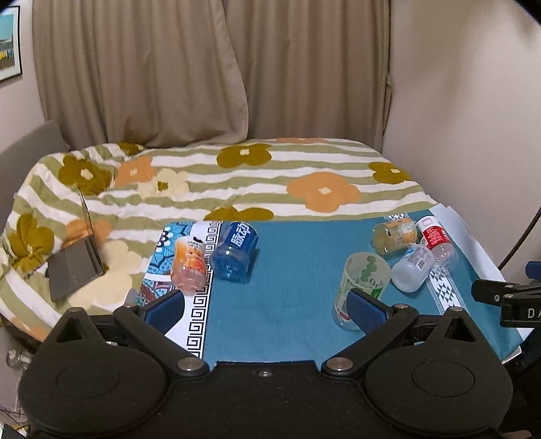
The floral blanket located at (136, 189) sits 39.7 inches from the camera.
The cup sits 12.3 inches from the camera.
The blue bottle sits 15.2 inches from the camera.
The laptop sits 26.0 inches from the camera.
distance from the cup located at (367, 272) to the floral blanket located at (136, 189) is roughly 40.3 inches
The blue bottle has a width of 2.3 inches.
